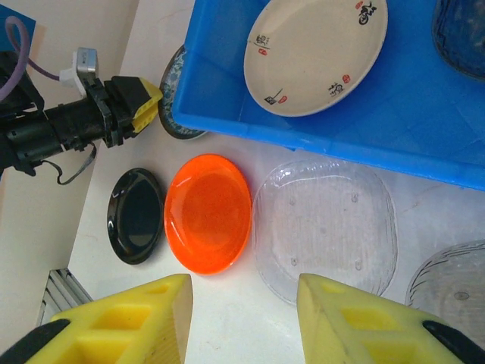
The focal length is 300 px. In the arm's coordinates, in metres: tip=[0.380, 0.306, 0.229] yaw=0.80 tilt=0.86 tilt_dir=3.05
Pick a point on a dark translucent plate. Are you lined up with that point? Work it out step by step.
Dark translucent plate: at (463, 30)
Going straight down, the gripper lands at: (384, 251)
Gap right in the picture ≈ 0.073 m
Gap up in the picture ≈ 0.172 m
Picture right, in the arm's axes = (cos(yaw), sin(yaw)) = (cos(0.80), sin(0.80)) = (0.697, 0.717)
Picture up, in the arm's axes = (-sin(yaw), cos(yaw)) = (-0.717, 0.697)
Move = gap right * picture right + gap up * picture up = 0.073 * (0.697, 0.717) + 0.172 * (-0.717, 0.697) = (-0.072, 0.172) m
New position = tip + move = (0.380, 0.306) + (-0.072, 0.172) = (0.308, 0.478) m
Distance to move = sqrt((-0.072)^2 + 0.172^2) = 0.186 m
Lined up (within 0.02 m)? 0.186 >= 0.02, so no
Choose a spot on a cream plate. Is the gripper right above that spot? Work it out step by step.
Cream plate: at (314, 53)
Going straight down, the gripper lands at: (384, 251)
Gap right in the picture ≈ -0.049 m
Gap up in the picture ≈ 0.199 m
Picture right, in the arm's axes = (cos(yaw), sin(yaw)) = (cos(0.80), sin(0.80)) = (0.697, 0.717)
Picture up, in the arm's axes = (-sin(yaw), cos(yaw)) = (-0.717, 0.697)
Move = gap right * picture right + gap up * picture up = -0.049 * (0.697, 0.717) + 0.199 * (-0.717, 0.697) = (-0.177, 0.104) m
New position = tip + move = (0.380, 0.306) + (-0.177, 0.104) = (0.203, 0.410) m
Distance to move = sqrt((-0.177)^2 + 0.104^2) = 0.205 m
Lined up (within 0.02 m)? 0.205 >= 0.02, so no
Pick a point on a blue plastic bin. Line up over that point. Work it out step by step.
Blue plastic bin: at (424, 113)
Going straight down, the gripper lands at: (384, 251)
Gap right in the picture ≈ 0.041 m
Gap up in the picture ≈ 0.118 m
Picture right, in the arm's axes = (cos(yaw), sin(yaw)) = (cos(0.80), sin(0.80)) = (0.697, 0.717)
Picture up, in the arm's axes = (-sin(yaw), cos(yaw)) = (-0.717, 0.697)
Move = gap right * picture right + gap up * picture up = 0.041 * (0.697, 0.717) + 0.118 * (-0.717, 0.697) = (-0.056, 0.112) m
New position = tip + move = (0.380, 0.306) + (-0.056, 0.112) = (0.324, 0.418) m
Distance to move = sqrt((-0.056)^2 + 0.112^2) = 0.125 m
Lined up already (within 0.02 m)? 0.125 >= 0.02, so no
